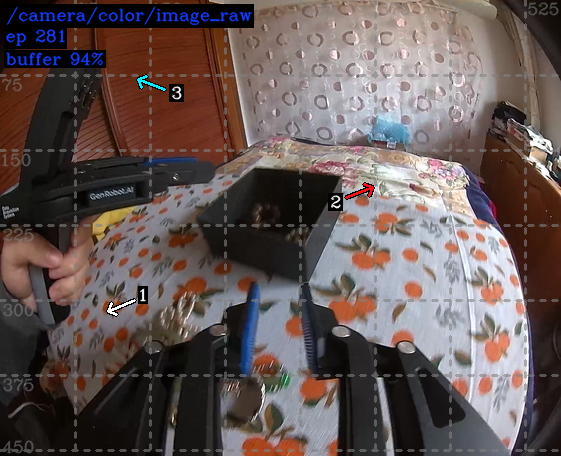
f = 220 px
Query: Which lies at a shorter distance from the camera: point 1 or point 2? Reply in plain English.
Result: Between point 1 and point 2, the one closer to the camera is point 1.
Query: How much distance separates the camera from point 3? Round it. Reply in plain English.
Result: Point 3 lies at roughly 24 in from the camera.
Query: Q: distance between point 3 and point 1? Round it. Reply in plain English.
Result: The vector from point 3 to point 1 has a length of 39 in.
